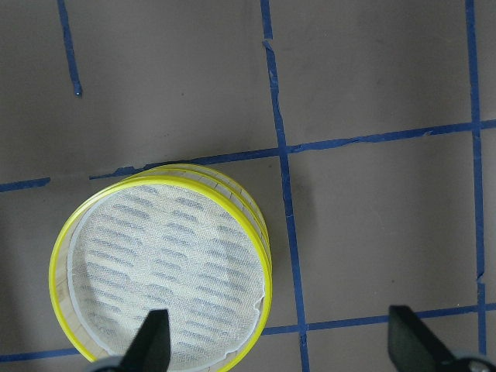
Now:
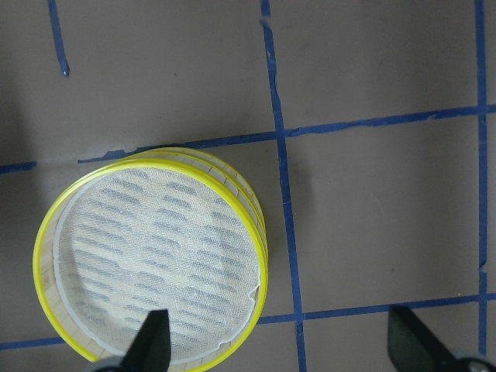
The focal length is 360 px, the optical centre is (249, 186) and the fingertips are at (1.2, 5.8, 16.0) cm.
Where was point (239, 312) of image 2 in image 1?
[245, 322]
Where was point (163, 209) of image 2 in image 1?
[172, 223]
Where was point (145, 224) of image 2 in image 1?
[154, 238]
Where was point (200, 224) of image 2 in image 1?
[207, 237]
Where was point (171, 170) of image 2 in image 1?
[179, 187]
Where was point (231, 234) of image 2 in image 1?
[236, 247]
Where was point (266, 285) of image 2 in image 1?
[270, 296]
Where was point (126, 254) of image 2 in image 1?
[137, 267]
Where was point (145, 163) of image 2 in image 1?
[154, 180]
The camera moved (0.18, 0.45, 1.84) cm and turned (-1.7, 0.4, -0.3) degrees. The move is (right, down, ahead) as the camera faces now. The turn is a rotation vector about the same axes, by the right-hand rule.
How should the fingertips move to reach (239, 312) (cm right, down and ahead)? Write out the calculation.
Match in image 1: (245, 322)
Lens distortion: small
Corrected for the turn = (245, 322) rotated by (1.7, -0.4, 0.3) degrees = (242, 310)
Shift in x = 242 - 239 = 3 px, too small to triangulate
Depth ≈ 36.9 cm
Right of the camera = (x - centre x) · depth / focal length = (239 - 249) · 36.9 / 360 = -1.0 cm
Down from the camera = (y - centre y) · depth / focal length = (312 - 186) · 36.9 / 360 = 12.9 cm
Offset = (right, down, depth) - fingertips = (-1.0, 12.9, 36.9) - (1.2, 5.8, 16.0) = (-2.2, 7.1, 20.9) cm
Is that point where the fingertips would close? no
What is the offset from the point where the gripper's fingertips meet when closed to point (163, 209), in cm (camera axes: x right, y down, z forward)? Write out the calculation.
Match in image 1: (172, 223)
Lens distortion: small
Corrected for the turn = (172, 223) rotated by (1.7, -0.4, 0.3) degrees = (169, 212)
Shift in x = 169 - 163 = 6 px, too small to triangulate
Depth ≈ 35.8 cm
Right of the camera = (x - centre x) · depth / focal length = (163 - 249) · 35.8 / 360 = -8.6 cm
Down from the camera = (y - centre y) · depth / focal length = (209 - 186) · 35.8 / 360 = 2.3 cm
Offset = (right, down, depth) - fingertips = (-8.6, 2.3, 35.8) - (1.2, 5.8, 16.0) = (-9.8, -3.5, 19.8) cm
Is that point where the fingertips would close? no
